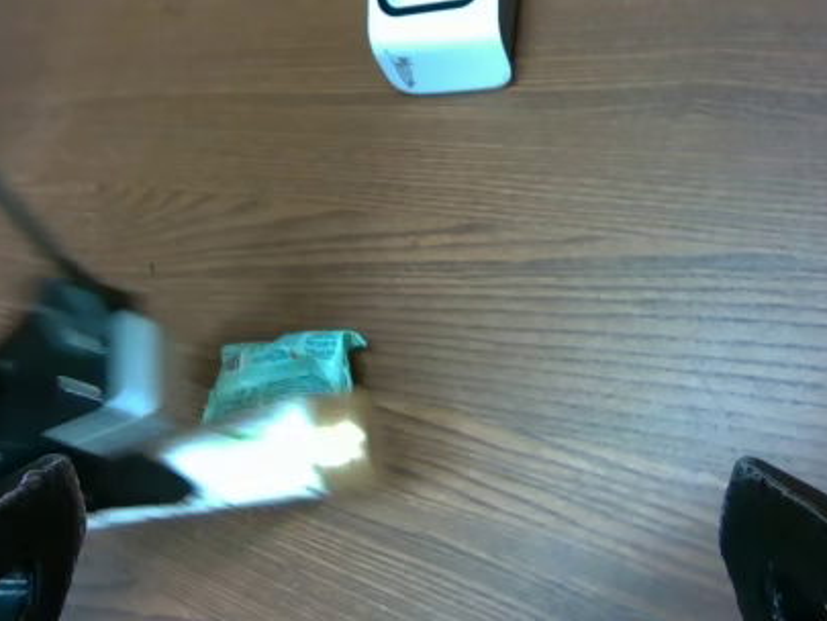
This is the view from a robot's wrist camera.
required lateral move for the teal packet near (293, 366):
Left.
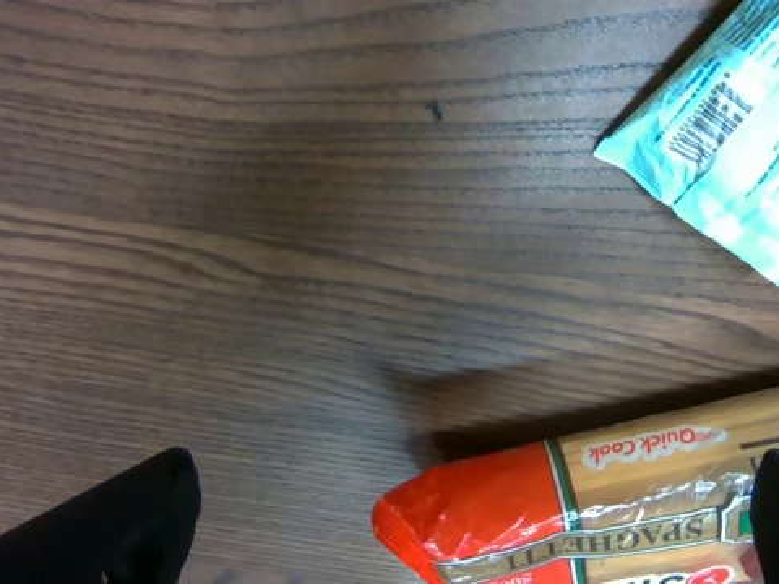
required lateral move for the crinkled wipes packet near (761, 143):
Right.
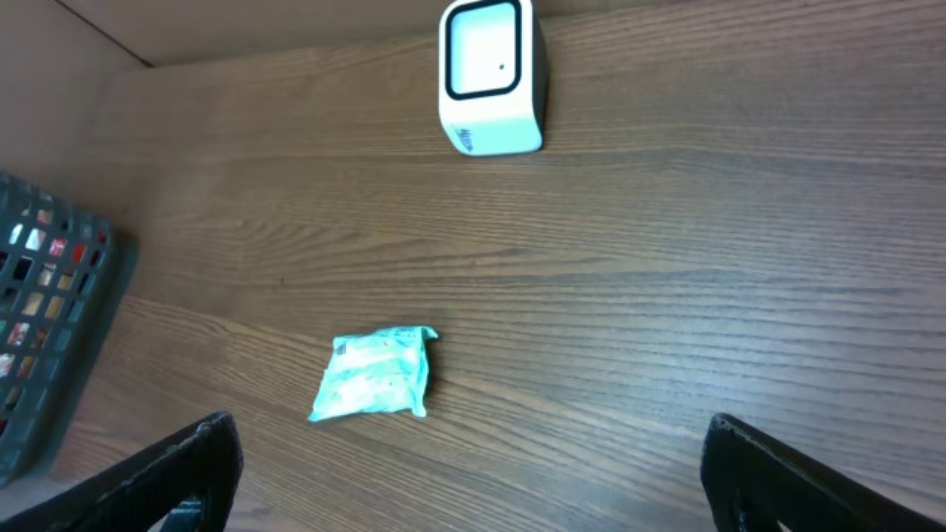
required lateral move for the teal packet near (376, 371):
Left.
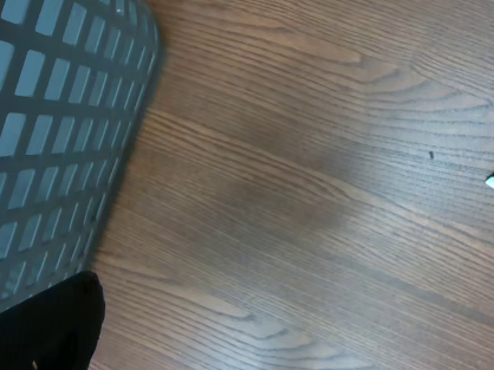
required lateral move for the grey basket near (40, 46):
Left.
